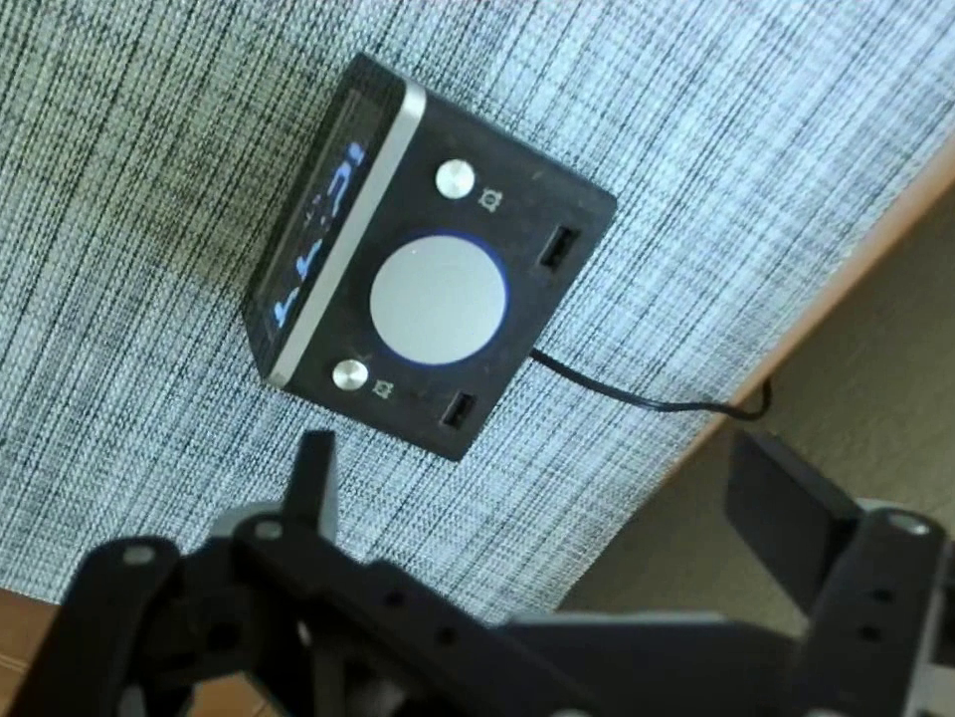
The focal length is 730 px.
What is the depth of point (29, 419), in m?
0.290
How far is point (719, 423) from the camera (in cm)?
32.2
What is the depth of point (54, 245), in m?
0.256
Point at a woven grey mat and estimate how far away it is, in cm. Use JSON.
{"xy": [56, 298], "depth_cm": 26.6}
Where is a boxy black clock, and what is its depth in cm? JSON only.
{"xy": [431, 261], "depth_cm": 20.7}
